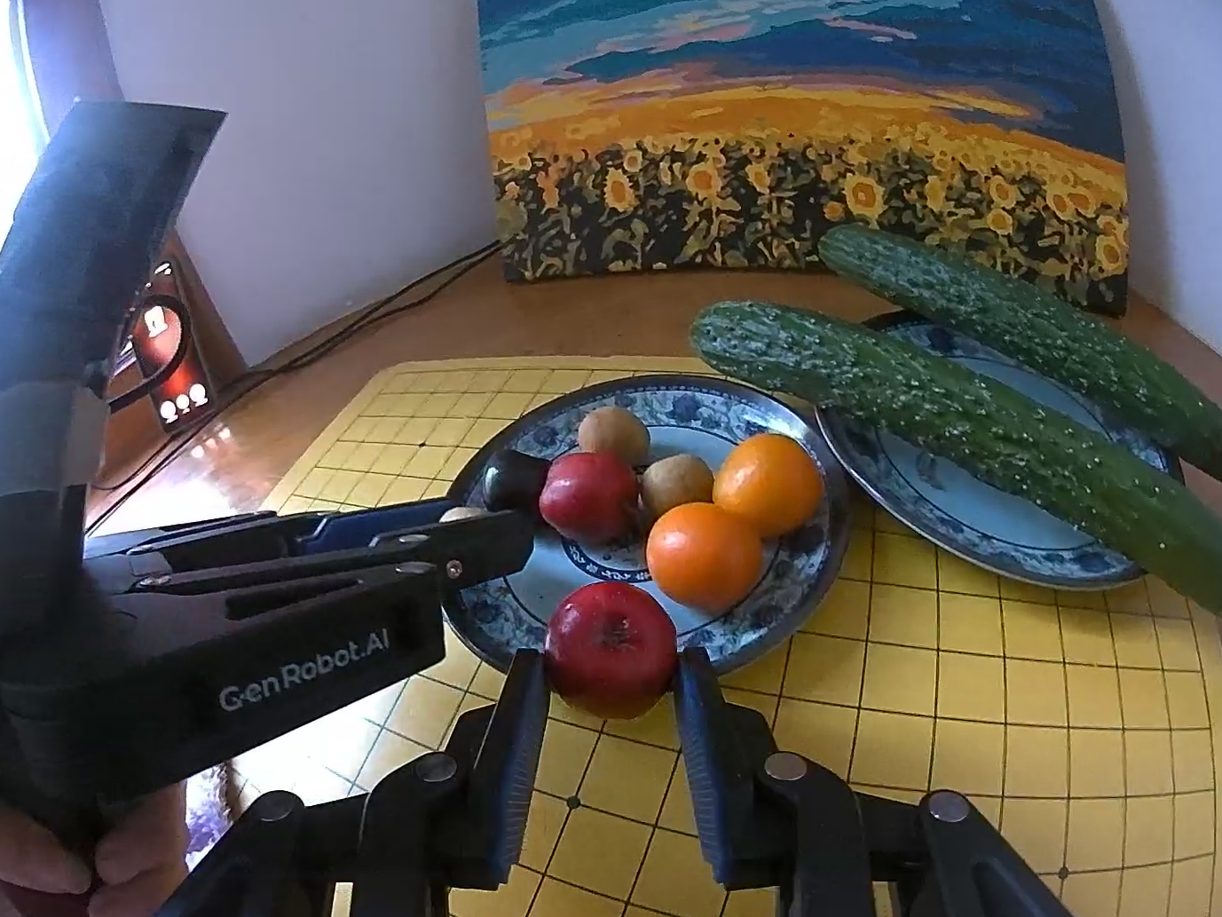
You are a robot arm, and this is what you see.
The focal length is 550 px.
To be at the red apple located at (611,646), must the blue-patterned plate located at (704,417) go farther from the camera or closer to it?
closer
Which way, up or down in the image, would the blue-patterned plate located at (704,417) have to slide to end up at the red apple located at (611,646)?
down
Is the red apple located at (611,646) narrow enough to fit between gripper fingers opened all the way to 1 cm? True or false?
False
